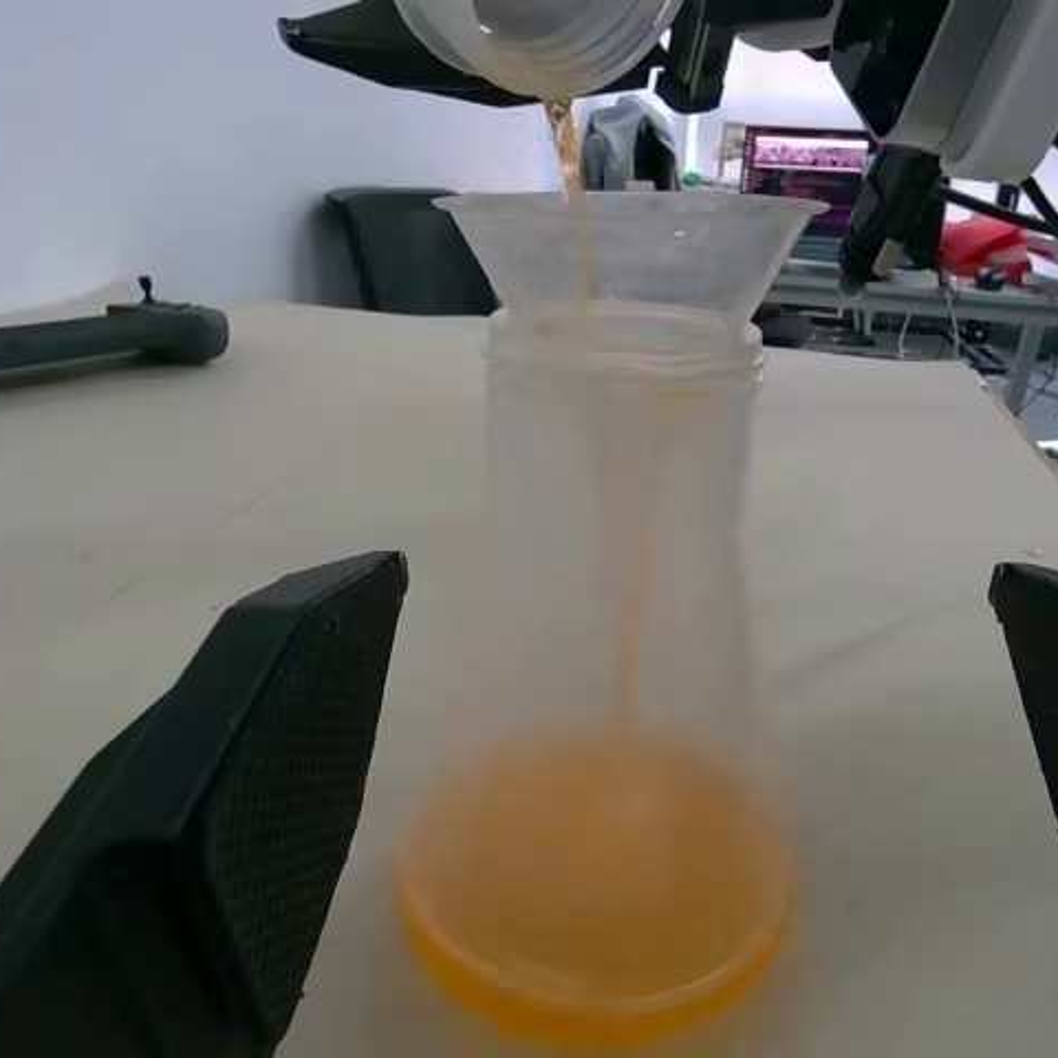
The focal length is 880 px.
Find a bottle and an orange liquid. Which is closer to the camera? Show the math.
Bottle: pixel (547, 49), depth ≈ 17.0 cm
Orange liquid: pixel (646, 847), depth ≈ 20.7 cm
Compare the depths: 17.0 < 20.7
Closer: bottle
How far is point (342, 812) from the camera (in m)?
0.079
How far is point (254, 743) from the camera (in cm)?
6.2
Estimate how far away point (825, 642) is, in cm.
30.0
